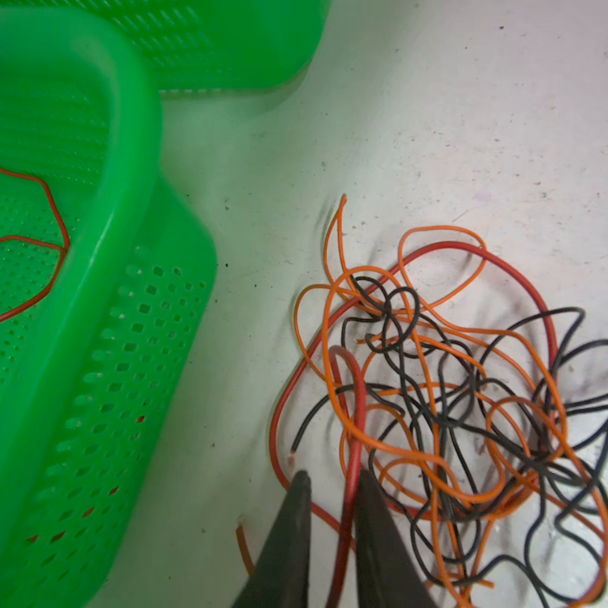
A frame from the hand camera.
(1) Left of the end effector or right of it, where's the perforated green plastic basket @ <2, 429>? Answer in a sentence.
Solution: Relative to the gripper, the perforated green plastic basket @ <2, 429> is on the left.
